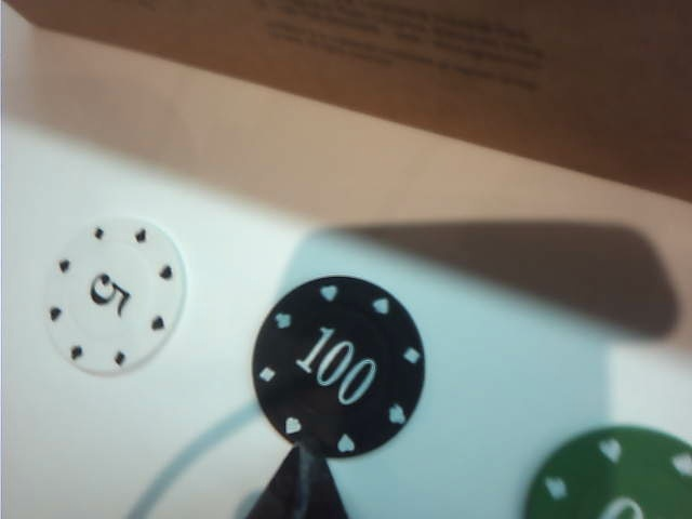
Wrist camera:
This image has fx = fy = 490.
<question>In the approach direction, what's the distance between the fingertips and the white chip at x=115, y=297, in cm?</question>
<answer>3.7cm</answer>
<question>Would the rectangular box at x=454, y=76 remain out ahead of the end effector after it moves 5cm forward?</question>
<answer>No</answer>
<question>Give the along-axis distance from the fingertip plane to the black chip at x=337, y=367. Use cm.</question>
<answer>1.8cm</answer>
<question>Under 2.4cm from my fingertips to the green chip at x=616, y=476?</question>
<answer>No</answer>
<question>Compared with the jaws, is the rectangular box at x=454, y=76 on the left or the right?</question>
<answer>Right</answer>
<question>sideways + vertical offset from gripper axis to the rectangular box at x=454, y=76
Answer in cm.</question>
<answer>Right by 2.8cm, then up by 6.2cm</answer>
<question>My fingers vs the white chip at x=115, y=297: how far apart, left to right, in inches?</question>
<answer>Left by 2.0in</answer>
